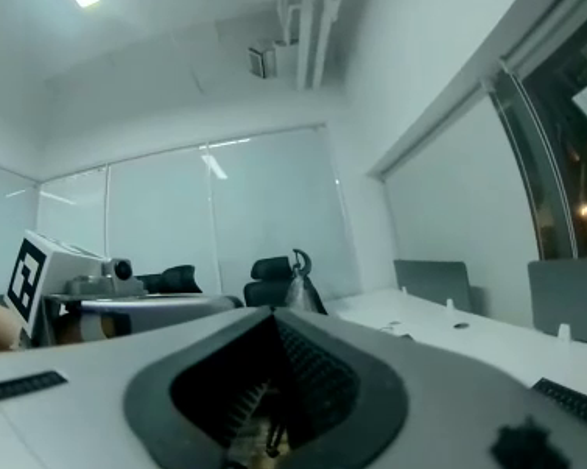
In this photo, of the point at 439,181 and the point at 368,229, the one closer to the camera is the point at 439,181.
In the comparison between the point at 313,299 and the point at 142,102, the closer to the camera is the point at 313,299.
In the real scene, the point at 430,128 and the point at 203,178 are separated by 6.2 feet, point to point.
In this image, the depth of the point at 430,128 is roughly 4.0 feet.
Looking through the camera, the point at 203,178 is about 6.7 feet away.
